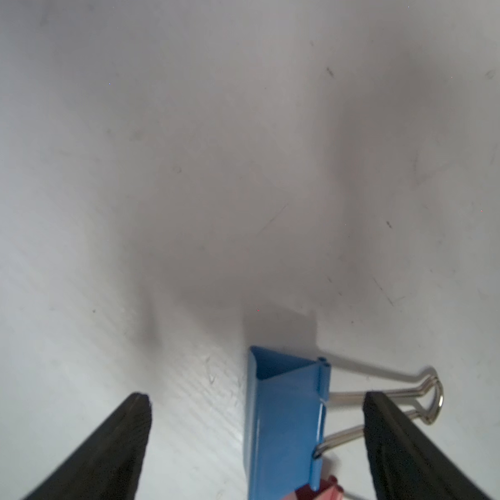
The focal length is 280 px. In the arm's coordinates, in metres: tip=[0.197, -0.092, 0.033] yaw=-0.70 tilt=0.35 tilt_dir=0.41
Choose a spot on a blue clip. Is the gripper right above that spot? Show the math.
Blue clip: at (288, 381)
Where the gripper would land: (255, 392)
Gap right in the image ≈ 0.013 m
Gap up in the image ≈ 0.002 m
Image right, in the arm's axes = (cos(yaw), sin(yaw)) = (cos(-0.70), sin(-0.70)) = (0.765, -0.644)
Image up, in the arm's axes = (-sin(yaw), cos(yaw)) = (0.644, 0.765)
Move = gap right × image right + gap up × image up = 0.013 × (0.765, -0.644) + 0.002 × (0.644, 0.765) = (0.011, -0.007) m
Target = tip + move = (0.197, -0.092) + (0.011, -0.007) = (0.208, -0.099) m
Distance to move = √(0.011² + (-0.007)²) = 0.013 m
Lined up (within 0.02 m)? 0.013 < 0.02, so yes
